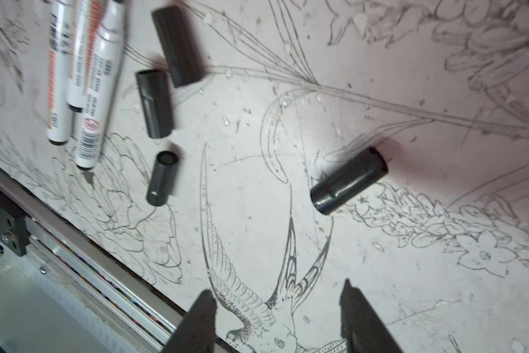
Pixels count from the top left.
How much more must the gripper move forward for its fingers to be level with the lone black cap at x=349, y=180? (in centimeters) Roughly 3.8 cm
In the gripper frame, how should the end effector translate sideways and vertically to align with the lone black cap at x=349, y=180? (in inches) Right: 1.2 in, up: 0.8 in
